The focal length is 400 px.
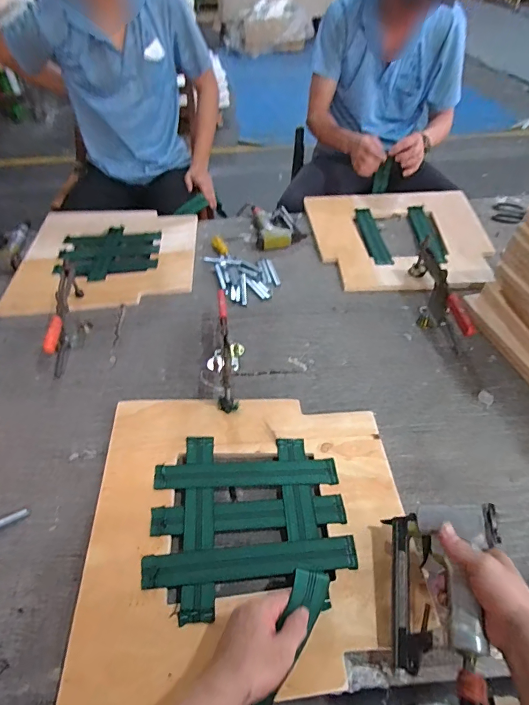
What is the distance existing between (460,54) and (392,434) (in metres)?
1.242

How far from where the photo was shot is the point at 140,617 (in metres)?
0.485

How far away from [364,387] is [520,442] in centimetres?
27.6

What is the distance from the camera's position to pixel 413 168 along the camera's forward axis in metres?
1.287

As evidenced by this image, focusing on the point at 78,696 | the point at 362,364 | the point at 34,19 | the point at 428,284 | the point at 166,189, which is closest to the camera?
the point at 78,696

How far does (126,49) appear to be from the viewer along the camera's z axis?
4.133 feet

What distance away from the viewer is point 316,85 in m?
1.473

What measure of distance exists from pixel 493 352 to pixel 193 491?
2.192 ft

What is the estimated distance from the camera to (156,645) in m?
0.459

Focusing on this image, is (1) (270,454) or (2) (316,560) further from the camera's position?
(1) (270,454)

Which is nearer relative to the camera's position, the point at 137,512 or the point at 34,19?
the point at 137,512

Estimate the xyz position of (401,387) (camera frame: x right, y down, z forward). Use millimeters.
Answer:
(265, 75, 799)

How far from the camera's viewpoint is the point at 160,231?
47.93 inches

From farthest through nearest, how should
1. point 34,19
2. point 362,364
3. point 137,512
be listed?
point 34,19
point 362,364
point 137,512

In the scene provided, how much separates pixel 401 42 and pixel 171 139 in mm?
755

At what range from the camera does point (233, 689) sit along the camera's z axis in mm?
359

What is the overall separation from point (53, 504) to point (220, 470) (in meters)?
0.277

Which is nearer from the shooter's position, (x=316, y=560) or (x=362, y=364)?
(x=316, y=560)

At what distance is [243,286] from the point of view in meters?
1.028

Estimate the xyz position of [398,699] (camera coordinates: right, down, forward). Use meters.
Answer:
(0.295, 0.767, 0.813)

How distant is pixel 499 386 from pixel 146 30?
1.330 metres

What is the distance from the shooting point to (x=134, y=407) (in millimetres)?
743

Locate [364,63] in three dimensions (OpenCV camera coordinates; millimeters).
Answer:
(300, -868, 1380)
